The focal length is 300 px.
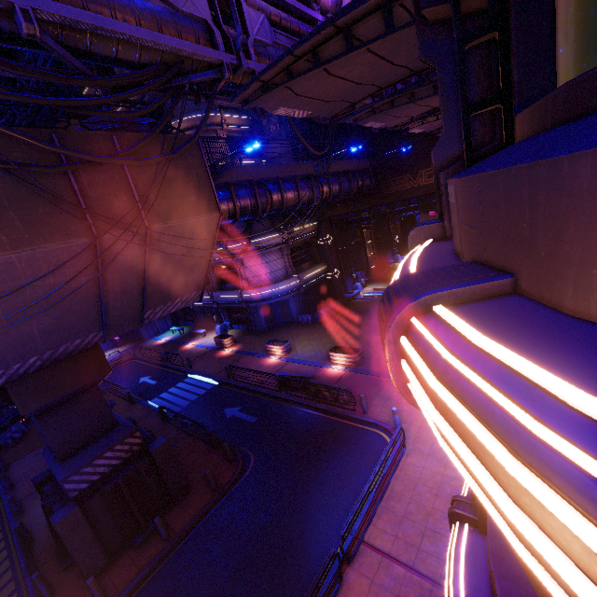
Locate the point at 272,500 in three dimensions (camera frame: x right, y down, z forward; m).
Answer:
(-1.01, 7.98, 11.80)

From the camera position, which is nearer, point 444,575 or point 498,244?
point 498,244

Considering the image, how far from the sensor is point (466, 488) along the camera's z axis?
5.46 m

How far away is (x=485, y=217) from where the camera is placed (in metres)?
1.79

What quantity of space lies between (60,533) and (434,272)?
1391 centimetres

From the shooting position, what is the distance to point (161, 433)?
57.9 feet

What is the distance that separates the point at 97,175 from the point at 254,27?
19.1 feet

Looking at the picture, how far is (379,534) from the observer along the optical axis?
31.1 feet

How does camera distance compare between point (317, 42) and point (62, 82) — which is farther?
point (62, 82)

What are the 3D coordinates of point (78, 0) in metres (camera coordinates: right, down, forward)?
(-3.98, -5.40, 5.41)

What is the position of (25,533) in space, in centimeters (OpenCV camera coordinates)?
(-1124, 966, 1230)

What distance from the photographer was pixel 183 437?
16703mm

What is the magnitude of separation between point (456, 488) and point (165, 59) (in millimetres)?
15182

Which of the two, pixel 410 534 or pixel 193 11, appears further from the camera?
pixel 410 534

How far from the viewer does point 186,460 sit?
14.9 metres

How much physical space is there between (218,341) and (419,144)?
79.2 feet

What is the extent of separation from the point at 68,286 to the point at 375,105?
414 inches

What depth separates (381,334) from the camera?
78.9 inches

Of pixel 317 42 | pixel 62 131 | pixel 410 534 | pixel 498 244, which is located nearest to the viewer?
pixel 498 244

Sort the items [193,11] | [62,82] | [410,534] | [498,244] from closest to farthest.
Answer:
[498,244]
[62,82]
[193,11]
[410,534]

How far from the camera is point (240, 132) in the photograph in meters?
34.2

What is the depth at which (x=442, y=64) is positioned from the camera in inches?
128

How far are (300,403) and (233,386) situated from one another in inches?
246
